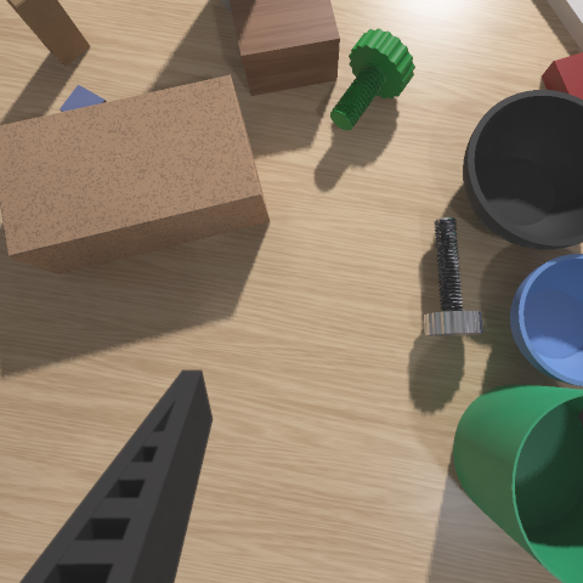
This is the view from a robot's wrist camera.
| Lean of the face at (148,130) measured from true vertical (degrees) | 90 |
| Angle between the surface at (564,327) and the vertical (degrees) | 90 |
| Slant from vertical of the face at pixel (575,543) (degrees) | 0 |
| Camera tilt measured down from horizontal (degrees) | 80 |
